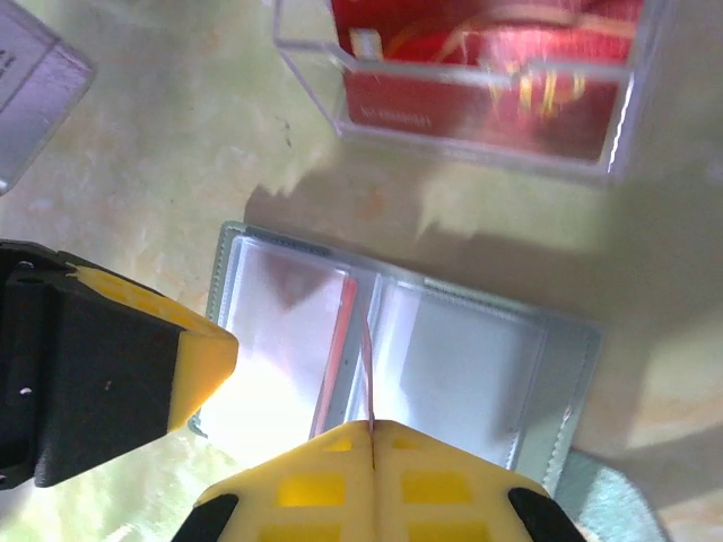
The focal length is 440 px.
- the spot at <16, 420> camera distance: 11.4 centimeters
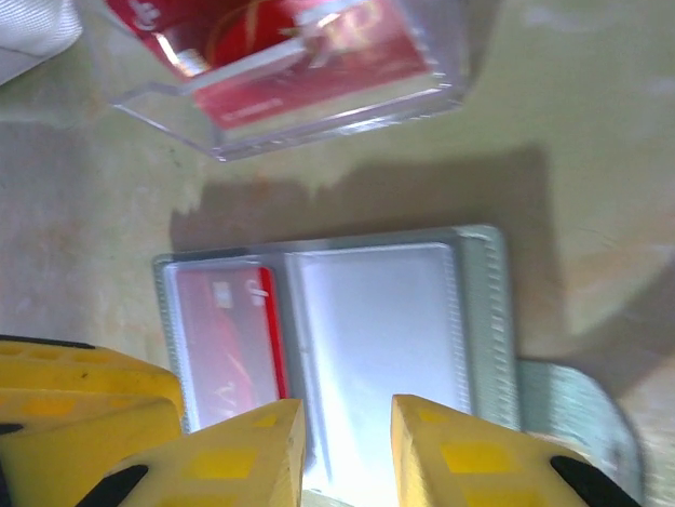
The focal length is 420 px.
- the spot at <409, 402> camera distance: 8.5 centimeters
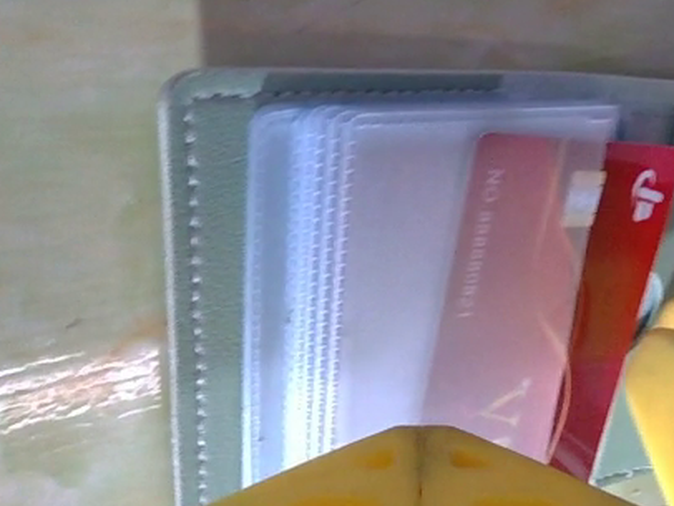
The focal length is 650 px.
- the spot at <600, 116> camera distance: 11.0 centimeters
